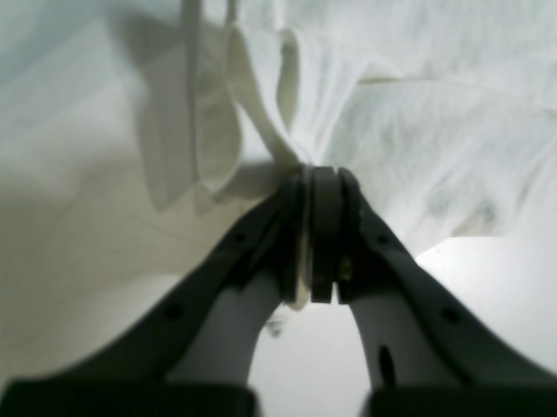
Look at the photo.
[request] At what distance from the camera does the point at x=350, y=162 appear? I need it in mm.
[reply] Roughly 134 mm from the viewpoint.
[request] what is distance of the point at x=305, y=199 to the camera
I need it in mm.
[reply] 102 mm.
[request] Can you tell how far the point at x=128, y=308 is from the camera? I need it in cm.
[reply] Depth: 10.5 cm.
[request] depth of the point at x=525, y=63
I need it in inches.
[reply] Maybe 7.5 in.
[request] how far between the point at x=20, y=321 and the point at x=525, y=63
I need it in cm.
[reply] Looks like 28.5 cm.
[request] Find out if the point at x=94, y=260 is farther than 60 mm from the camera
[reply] yes
